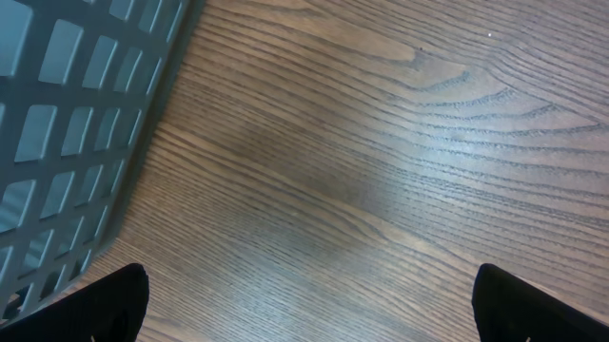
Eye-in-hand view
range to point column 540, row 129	21.5 cm.
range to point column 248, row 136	24.3 cm.
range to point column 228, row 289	26.2 cm.
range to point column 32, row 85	12.3 cm.
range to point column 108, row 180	22.0 cm.
